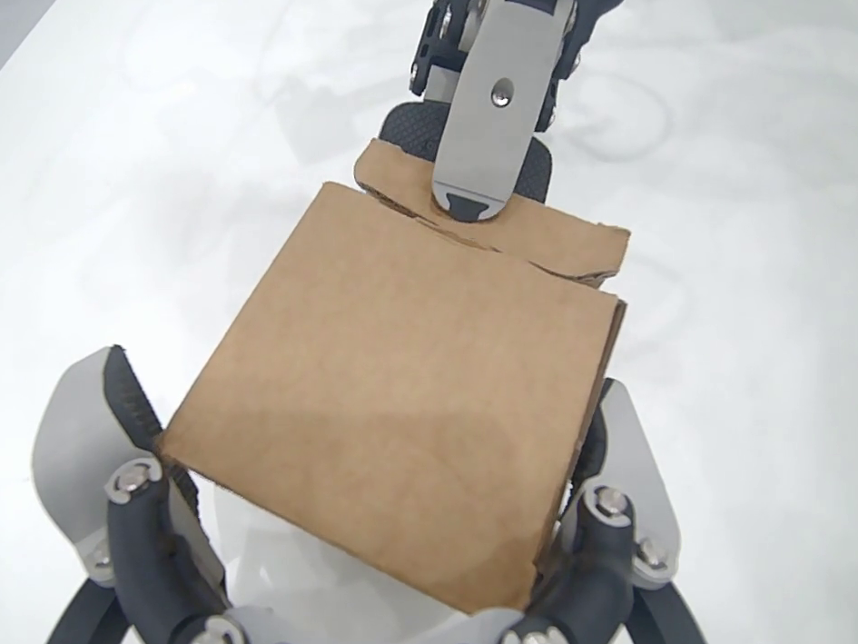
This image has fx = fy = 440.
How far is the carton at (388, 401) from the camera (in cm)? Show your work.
Physical size: about 8.9 cm
Edge pixels: (335, 545), (455, 221)
Apparent size = sqrt((455 - 335)^2 + (545 - 221)^2) = 346 px
Depth = focal length * physical size / apparent size = 440 * 8.9 / 346 = 11.3 cm
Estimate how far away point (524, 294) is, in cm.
11.1
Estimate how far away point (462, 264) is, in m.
0.11
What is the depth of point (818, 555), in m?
0.15
